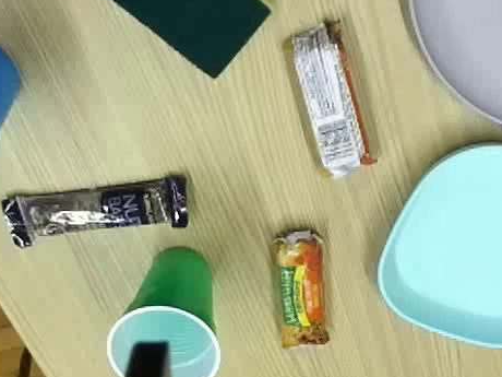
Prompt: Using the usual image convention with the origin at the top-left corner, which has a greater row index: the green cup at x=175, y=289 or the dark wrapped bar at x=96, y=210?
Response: the green cup

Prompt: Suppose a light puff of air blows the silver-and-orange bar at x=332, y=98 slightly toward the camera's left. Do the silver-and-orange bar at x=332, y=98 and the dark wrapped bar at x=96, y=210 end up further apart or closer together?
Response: closer together

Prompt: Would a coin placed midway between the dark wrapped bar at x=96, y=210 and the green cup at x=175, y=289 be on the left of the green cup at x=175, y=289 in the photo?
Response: yes

